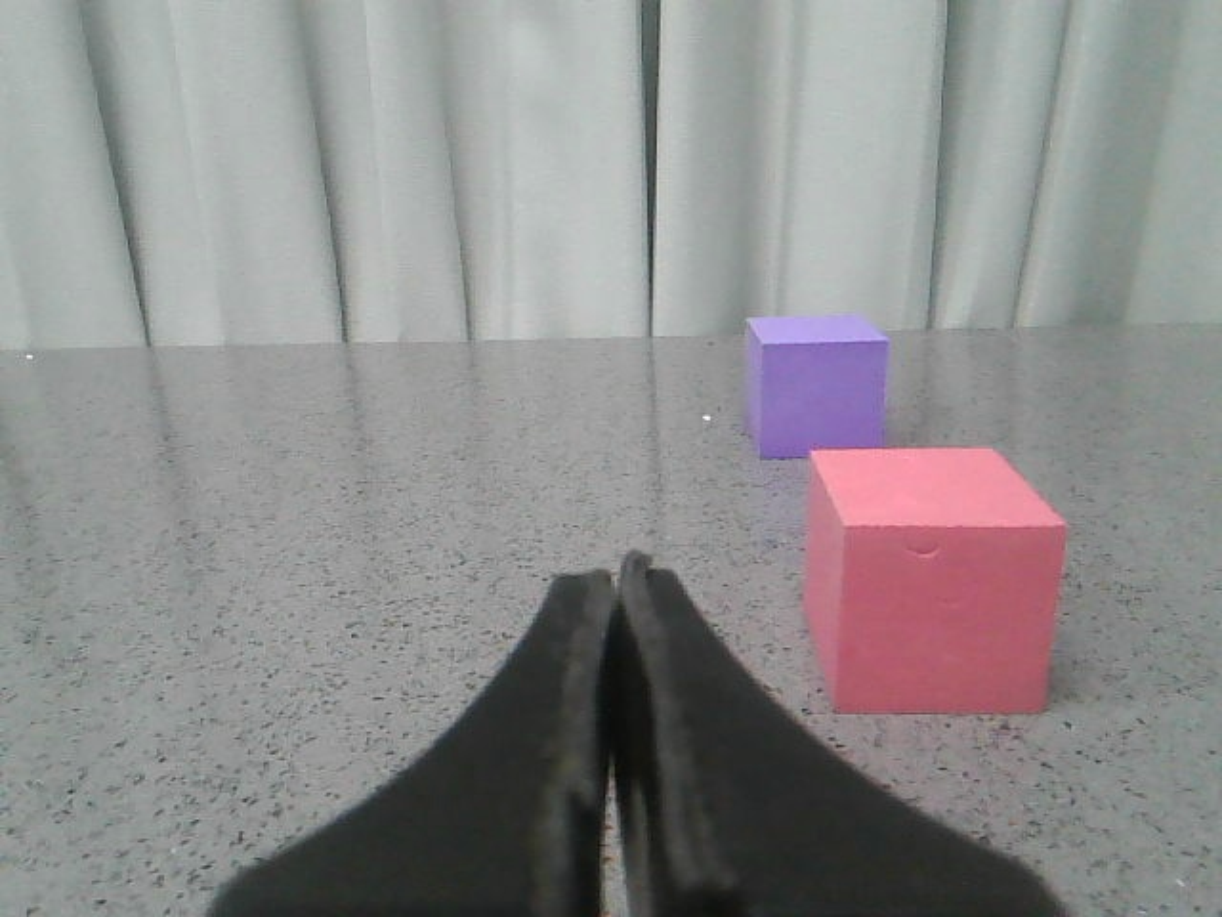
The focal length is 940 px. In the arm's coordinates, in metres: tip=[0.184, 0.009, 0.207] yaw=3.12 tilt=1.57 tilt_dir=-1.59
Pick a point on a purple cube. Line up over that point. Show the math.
Purple cube: pixel (816, 367)
Spot straight below the gripper: (608, 688)
Gap right in the image ≈ 0.102 m
Gap up in the image ≈ 0.335 m
Image right, in the arm's axes = (cos(yaw), sin(yaw)) = (cos(3.12), sin(3.12)) = (-1.000, 0.022)
Image up, in the arm's axes = (-sin(yaw), cos(yaw)) = (-0.022, -1.000)
Move = gap right * image right + gap up * image up = 0.102 * (-1.000, 0.022) + 0.335 * (-0.022, -1.000) = (-0.109, -0.333) m
New position = tip + move = (0.184, 0.009) + (-0.109, -0.333) = (0.075, -0.324) m
Length of the move = sqrt((-0.109)^2 + (-0.333)^2) = 0.350 m
Lined up already (within 0.02 m)? 0.350 >= 0.02, so no
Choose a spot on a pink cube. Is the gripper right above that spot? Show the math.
Pink cube: pixel (936, 549)
Spot straight below the gripper: (608, 688)
Gap right in the image ≈ 0.090 m
Gap up in the image ≈ 0.132 m
Image right, in the arm's axes = (cos(yaw), sin(yaw)) = (cos(3.12), sin(3.12)) = (-1.000, 0.022)
Image up, in the arm's axes = (-sin(yaw), cos(yaw)) = (-0.022, -1.000)
Move = gap right * image right + gap up * image up = 0.090 * (-1.000, 0.022) + 0.132 * (-0.022, -1.000) = (-0.093, -0.130) m
New position = tip + move = (0.184, 0.009) + (-0.093, -0.130) = (0.091, -0.121) m
Length of the move = sqrt((-0.093)^2 + (-0.130)^2) = 0.160 m
Lined up (within 0.02 m)? 0.160 >= 0.02, so no
